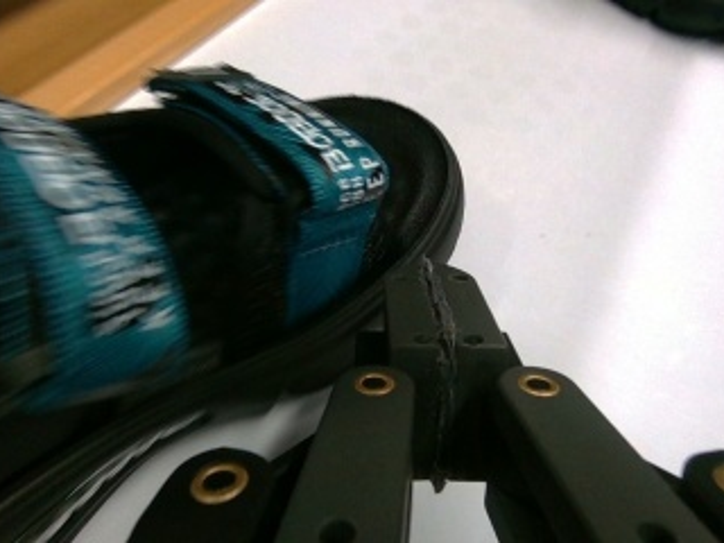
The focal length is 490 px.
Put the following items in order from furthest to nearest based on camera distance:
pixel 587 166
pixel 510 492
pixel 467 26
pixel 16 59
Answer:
pixel 467 26, pixel 16 59, pixel 587 166, pixel 510 492

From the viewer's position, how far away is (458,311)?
0.087 m

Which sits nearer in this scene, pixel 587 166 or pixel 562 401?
pixel 562 401

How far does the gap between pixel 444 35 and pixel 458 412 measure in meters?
0.202

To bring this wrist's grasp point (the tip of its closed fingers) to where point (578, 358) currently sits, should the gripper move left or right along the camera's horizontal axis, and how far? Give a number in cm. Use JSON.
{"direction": "right", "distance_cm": 4.9}

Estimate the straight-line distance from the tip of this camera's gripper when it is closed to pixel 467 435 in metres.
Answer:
0.040

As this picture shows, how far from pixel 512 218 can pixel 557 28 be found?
0.124 m

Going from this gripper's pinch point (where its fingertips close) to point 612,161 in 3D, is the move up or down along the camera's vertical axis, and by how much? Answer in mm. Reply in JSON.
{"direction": "up", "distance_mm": 50}

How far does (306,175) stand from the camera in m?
0.097

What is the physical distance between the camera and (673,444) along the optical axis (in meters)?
0.128

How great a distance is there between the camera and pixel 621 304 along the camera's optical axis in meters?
0.151

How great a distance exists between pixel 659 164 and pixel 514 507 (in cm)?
16.9

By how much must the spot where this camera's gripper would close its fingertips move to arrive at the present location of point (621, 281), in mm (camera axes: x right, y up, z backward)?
(70, 4, -43)

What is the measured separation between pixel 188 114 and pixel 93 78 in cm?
11.6

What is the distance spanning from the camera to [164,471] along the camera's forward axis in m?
0.105

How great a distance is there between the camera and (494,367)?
0.077 meters

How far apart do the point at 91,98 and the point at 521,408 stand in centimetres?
19.0

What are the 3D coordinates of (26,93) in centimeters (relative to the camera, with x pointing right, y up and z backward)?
(-12.8, 6.8, -19.2)

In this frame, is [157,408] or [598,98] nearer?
[157,408]

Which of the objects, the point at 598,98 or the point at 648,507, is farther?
the point at 598,98

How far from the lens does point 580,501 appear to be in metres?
0.048

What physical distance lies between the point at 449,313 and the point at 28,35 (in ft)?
0.748

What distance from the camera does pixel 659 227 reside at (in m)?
0.168

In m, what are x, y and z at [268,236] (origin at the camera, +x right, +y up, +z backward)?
(-0.019, 0.007, -0.101)

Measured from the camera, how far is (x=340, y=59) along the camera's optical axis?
0.215m

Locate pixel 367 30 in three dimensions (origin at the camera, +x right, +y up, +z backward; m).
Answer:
(0.003, 0.112, -0.227)

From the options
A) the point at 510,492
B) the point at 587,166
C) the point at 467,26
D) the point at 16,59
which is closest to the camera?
the point at 510,492
